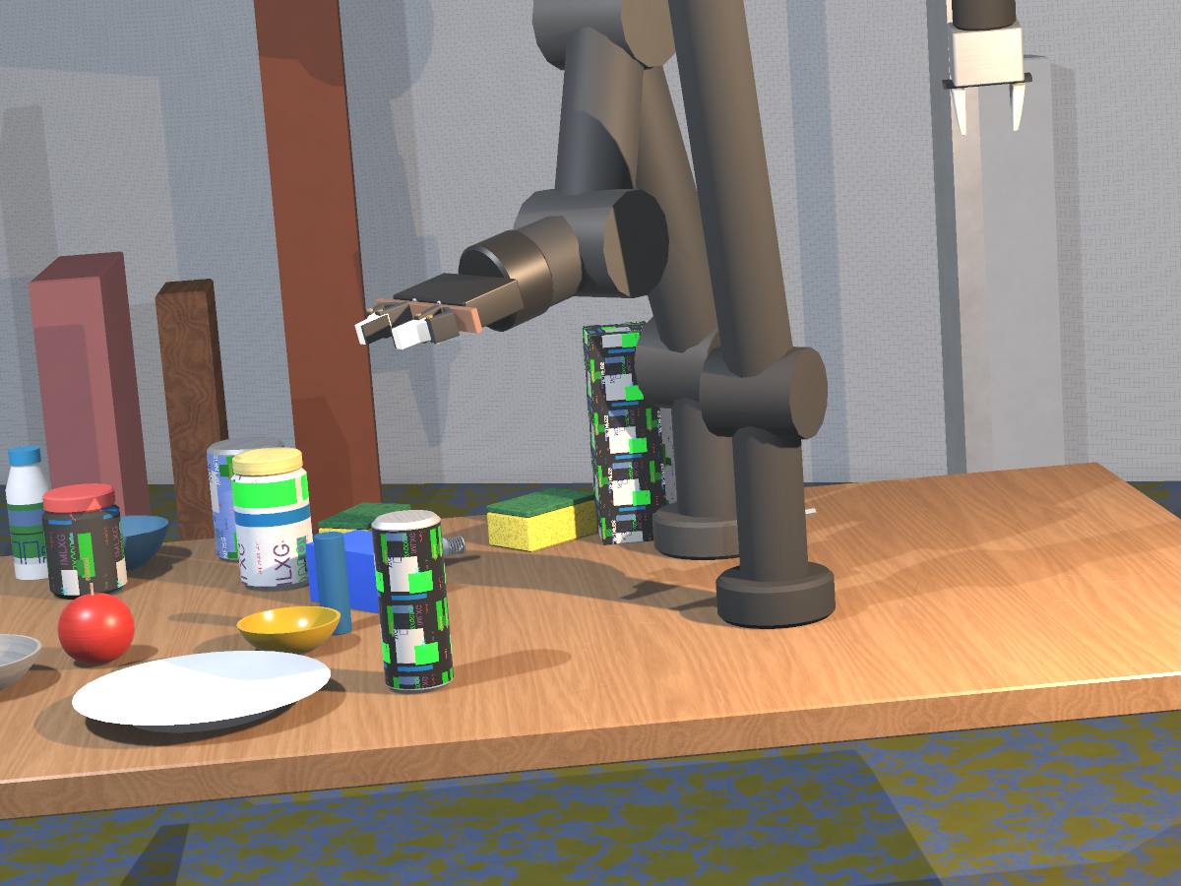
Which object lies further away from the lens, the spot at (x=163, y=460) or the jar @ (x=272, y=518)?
spot at (x=163, y=460)
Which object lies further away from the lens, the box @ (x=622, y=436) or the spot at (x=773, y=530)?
box @ (x=622, y=436)
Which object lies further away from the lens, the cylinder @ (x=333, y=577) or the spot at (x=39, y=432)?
spot at (x=39, y=432)
